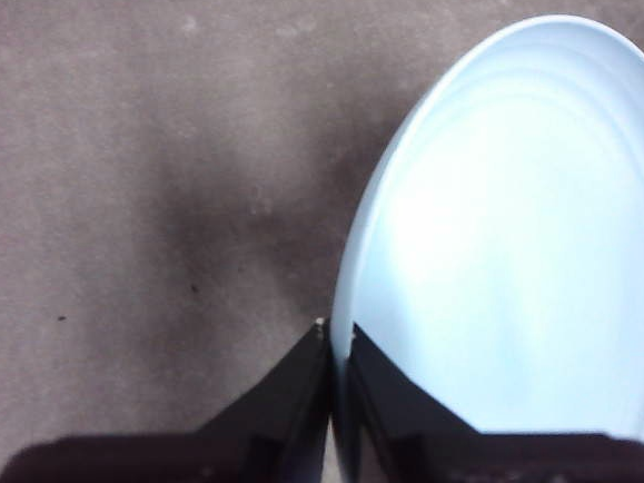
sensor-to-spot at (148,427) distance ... 276 mm.
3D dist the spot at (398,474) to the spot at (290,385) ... 32 mm.
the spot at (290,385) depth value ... 95 mm.
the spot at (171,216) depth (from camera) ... 319 mm.
